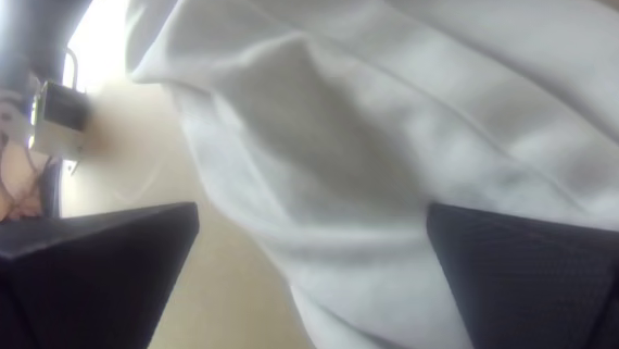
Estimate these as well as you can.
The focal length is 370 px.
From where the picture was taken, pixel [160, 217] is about 8.8cm away.
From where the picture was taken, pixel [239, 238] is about 18.8cm away.
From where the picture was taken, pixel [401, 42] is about 12.0cm away.
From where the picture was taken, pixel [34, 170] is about 164.9cm away.
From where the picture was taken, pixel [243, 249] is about 18.5cm away.
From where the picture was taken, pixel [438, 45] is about 11.6cm away.
